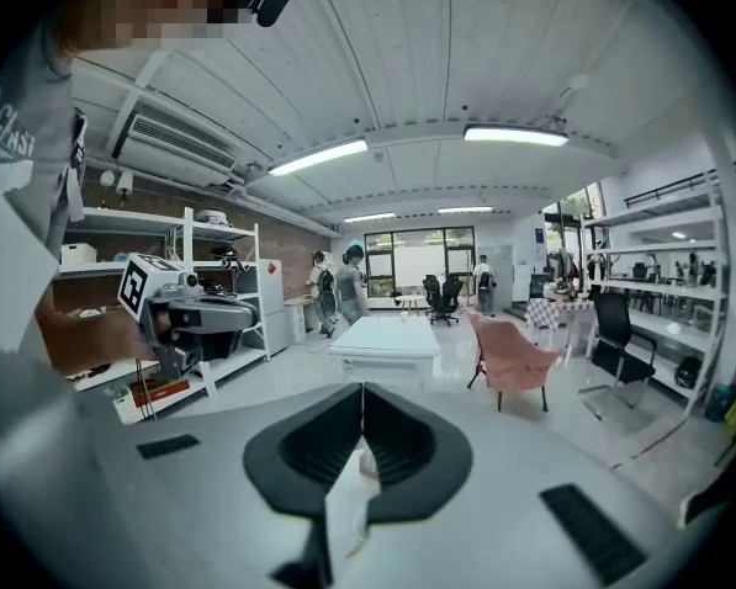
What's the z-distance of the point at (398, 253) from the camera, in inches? 199.8
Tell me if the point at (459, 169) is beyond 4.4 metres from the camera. no
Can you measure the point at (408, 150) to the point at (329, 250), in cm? 385.2
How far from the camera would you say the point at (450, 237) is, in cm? 472.9
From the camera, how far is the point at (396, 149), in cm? 209.2
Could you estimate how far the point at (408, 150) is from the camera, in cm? 210.9
